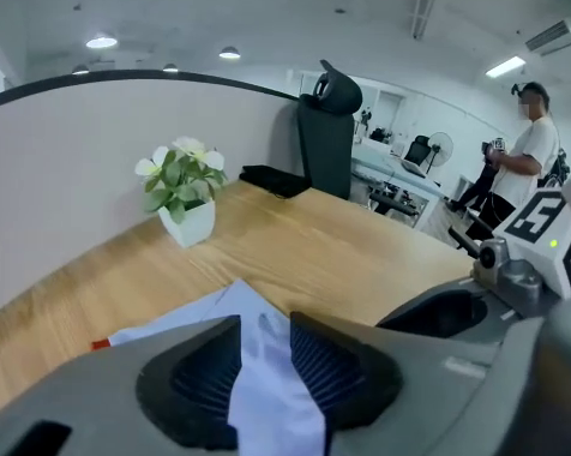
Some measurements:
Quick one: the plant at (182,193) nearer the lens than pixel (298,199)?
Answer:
yes
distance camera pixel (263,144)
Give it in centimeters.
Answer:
51.9 centimeters
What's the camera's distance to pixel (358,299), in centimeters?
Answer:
23.2 centimeters
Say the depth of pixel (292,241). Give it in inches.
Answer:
12.0 inches
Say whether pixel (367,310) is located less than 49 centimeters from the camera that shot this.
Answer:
yes
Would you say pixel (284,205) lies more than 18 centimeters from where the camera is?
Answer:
yes
